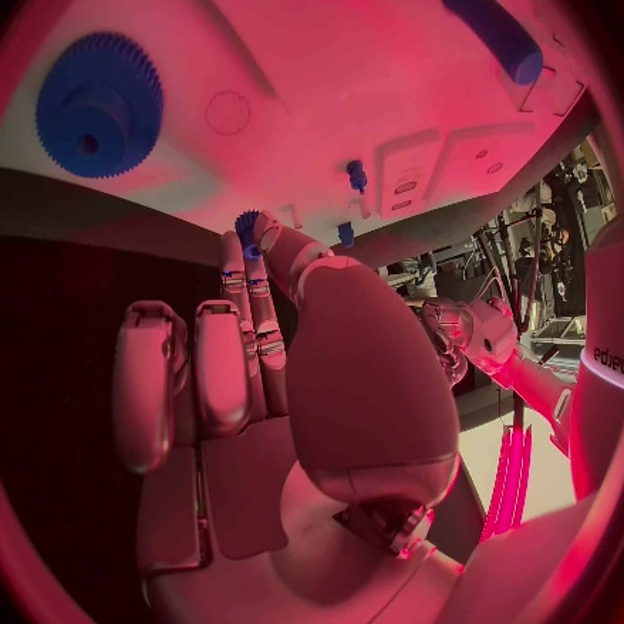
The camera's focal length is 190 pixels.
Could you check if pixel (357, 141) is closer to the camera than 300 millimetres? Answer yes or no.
yes
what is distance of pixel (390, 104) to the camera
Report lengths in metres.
0.085 metres
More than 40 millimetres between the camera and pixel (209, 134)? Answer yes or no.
yes
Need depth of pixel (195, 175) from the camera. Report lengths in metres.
0.098 metres
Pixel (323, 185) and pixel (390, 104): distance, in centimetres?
8.1 centimetres
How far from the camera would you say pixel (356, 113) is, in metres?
0.089 metres
